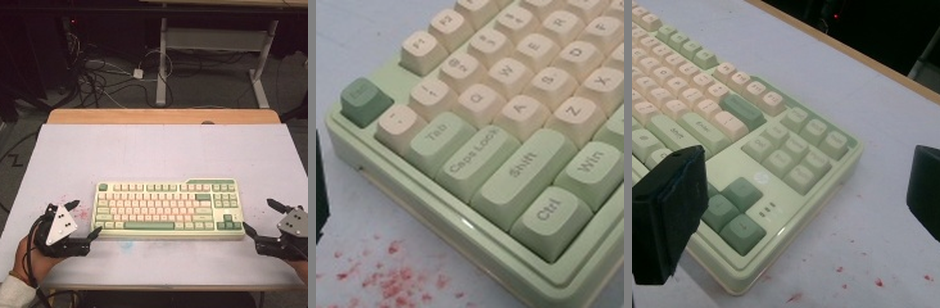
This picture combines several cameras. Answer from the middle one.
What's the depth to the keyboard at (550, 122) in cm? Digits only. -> 15.6
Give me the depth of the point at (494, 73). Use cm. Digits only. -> 17.7
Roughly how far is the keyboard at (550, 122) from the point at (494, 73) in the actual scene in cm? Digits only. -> 3.7
